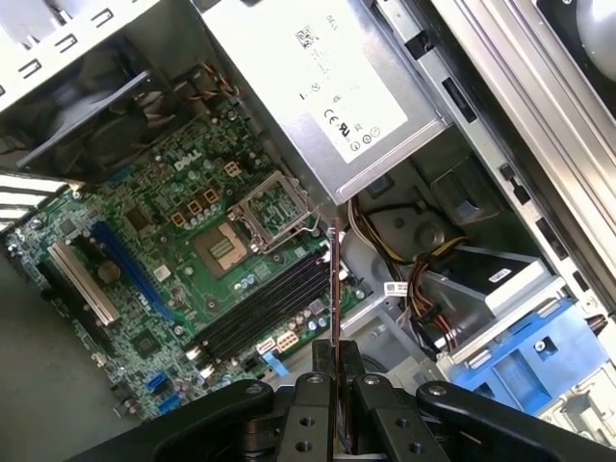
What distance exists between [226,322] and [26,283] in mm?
188

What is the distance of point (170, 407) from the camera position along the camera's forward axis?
0.355 meters

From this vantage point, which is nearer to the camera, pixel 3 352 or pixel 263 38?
pixel 263 38

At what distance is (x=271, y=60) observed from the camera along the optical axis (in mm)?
209

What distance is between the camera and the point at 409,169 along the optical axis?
0.366m

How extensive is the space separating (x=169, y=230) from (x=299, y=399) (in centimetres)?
28.4

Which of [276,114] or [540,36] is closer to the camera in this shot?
[276,114]

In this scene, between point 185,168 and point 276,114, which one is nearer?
point 276,114

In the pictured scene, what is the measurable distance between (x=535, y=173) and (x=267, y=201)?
0.720ft

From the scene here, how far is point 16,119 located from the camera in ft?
0.669

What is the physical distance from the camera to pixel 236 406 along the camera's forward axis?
0.097 meters

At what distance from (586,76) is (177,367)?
483mm

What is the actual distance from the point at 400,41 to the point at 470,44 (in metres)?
0.207

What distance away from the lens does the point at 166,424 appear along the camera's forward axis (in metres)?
0.087

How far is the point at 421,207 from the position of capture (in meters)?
0.365

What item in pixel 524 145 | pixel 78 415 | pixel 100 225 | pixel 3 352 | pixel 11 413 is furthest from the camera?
pixel 100 225

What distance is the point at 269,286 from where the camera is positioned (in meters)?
0.352

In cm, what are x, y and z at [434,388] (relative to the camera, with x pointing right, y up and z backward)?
(3.6, -4.4, -10.9)

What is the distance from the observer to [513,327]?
21.6cm

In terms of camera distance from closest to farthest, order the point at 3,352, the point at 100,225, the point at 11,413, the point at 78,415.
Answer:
the point at 11,413 → the point at 3,352 → the point at 78,415 → the point at 100,225

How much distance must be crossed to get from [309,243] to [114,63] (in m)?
0.209

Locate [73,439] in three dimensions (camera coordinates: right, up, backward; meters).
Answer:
(-0.181, -0.157, -0.289)

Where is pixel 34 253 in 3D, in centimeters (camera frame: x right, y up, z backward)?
(-25.6, -1.7, -35.1)
